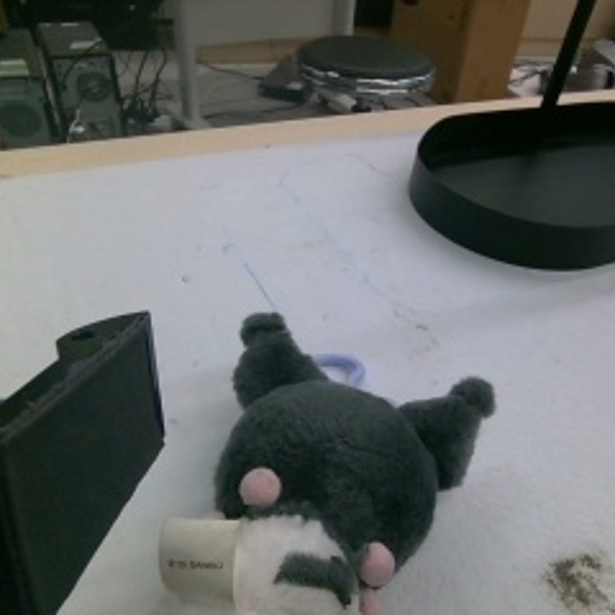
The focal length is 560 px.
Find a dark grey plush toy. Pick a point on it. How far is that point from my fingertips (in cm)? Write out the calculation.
Where the fingertips would meet: at (408, 344), depth ≈ 11.4 cm
Dark grey plush toy: at (339, 462), depth ≈ 15.0 cm
Forward = object depth − fingertip depth = 15.0 − 11.4 = 3.6 cm
Right of the fingertips ≈ -1.5 cm
Down from the fingertips ≈ 3.4 cm
Distance = √(forward² + right² + down²) = √(3.6² + (-1.5)² + 3.4²) = 5.2 cm
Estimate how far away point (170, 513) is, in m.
0.188
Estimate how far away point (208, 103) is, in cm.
196.1
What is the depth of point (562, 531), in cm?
19.8
